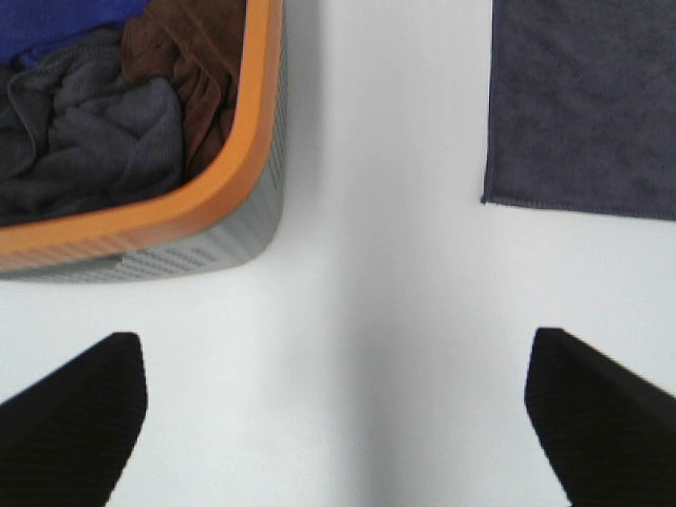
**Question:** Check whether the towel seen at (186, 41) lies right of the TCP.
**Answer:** no

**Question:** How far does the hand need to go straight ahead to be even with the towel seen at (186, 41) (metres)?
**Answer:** approx. 0.249 m

